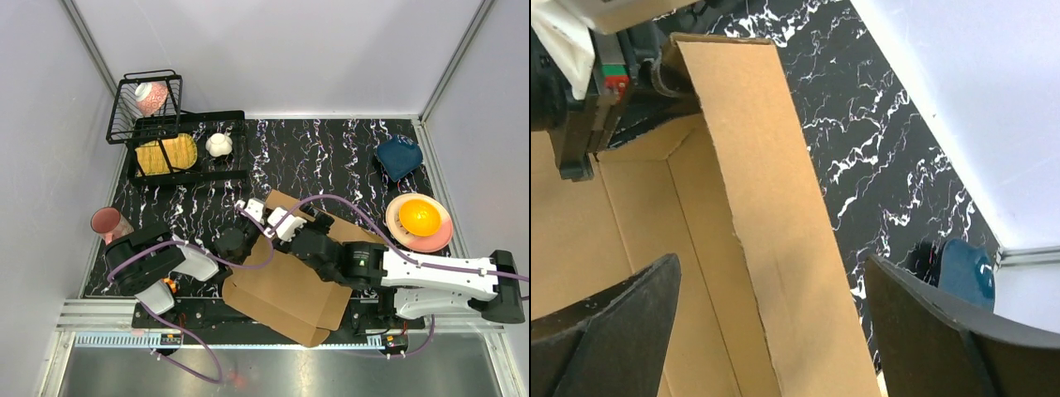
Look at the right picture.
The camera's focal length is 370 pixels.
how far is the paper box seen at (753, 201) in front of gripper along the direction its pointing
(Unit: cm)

Around 3.6 centimetres to go.

